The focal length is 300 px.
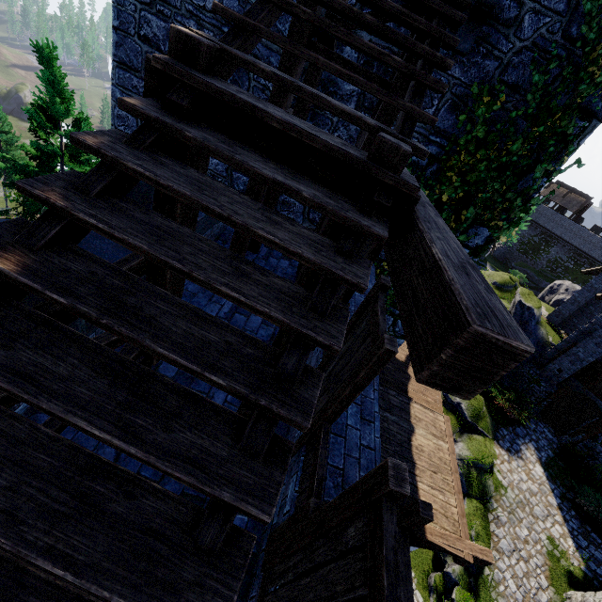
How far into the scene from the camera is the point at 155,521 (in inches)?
46.2

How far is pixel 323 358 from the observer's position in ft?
13.9

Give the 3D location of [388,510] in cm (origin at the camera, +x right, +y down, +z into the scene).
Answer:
(45, 108, 156)

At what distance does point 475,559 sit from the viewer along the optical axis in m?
7.30

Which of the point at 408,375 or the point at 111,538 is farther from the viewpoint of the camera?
the point at 408,375

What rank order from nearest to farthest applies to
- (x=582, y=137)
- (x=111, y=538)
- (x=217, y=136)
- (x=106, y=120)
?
1. (x=111, y=538)
2. (x=217, y=136)
3. (x=582, y=137)
4. (x=106, y=120)

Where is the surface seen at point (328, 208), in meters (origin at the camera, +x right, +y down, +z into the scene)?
(0.17, -0.55, 1.79)

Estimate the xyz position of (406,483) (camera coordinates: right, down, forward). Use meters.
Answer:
(0.56, 0.96, 1.59)

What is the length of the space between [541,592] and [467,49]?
18.1 metres

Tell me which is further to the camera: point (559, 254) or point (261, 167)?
point (559, 254)

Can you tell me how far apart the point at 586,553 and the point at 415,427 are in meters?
11.1

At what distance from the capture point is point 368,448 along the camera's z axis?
12.0 ft

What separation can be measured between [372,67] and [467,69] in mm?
1665

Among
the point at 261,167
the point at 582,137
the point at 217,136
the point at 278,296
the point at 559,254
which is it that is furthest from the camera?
the point at 559,254

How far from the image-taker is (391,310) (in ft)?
27.4

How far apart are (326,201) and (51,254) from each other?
58.1 inches

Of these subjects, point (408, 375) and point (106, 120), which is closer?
point (408, 375)

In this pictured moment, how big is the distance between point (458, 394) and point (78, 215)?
6.51ft

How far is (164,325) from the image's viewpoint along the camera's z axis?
1.42 metres

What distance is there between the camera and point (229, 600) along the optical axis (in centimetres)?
109

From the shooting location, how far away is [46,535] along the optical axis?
3.40ft

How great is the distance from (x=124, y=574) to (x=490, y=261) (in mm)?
59810

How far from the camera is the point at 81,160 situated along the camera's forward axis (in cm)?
1384
